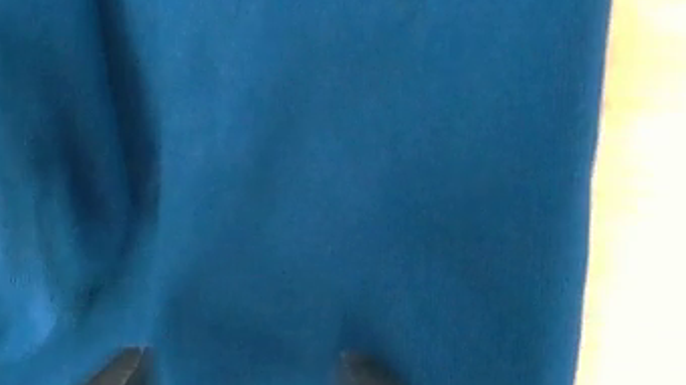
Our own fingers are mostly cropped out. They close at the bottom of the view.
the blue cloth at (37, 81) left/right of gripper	left
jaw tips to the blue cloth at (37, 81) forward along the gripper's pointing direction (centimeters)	2.9
